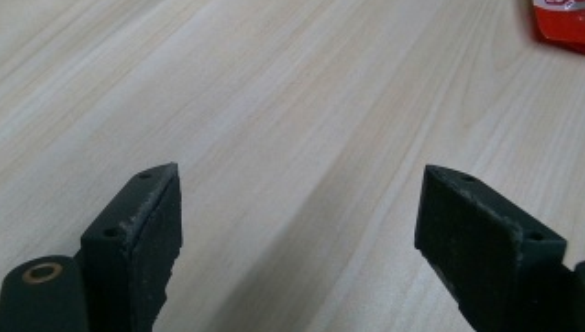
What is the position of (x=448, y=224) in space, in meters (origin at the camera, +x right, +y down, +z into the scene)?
(0.030, 0.011, 0.078)

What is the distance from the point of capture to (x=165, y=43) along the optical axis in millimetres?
157

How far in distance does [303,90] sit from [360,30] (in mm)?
44

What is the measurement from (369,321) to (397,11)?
0.139 m

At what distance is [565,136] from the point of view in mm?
183

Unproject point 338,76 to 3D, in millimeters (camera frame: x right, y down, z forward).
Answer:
(19, -38, 169)

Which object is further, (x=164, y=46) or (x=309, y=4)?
(x=309, y=4)

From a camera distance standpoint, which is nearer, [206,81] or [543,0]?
[206,81]

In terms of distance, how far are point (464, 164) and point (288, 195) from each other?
0.075 m

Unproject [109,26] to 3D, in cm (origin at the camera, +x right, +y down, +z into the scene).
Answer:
(-7.3, -5.6, 15.4)

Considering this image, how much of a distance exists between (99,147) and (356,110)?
0.099m

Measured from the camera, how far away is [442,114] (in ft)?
0.568

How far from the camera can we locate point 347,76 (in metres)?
0.170

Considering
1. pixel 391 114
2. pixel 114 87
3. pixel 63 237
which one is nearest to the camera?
pixel 63 237

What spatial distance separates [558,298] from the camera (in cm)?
6.6

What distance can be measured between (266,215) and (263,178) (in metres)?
0.014

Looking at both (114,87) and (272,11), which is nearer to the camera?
(114,87)

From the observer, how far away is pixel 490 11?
20.5 cm

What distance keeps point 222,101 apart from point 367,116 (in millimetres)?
59

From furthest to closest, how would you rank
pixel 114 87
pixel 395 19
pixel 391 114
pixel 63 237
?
pixel 395 19
pixel 391 114
pixel 114 87
pixel 63 237

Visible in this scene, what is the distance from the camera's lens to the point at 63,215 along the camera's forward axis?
124mm

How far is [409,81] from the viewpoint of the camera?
17.6cm

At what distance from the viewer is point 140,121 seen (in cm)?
14.2
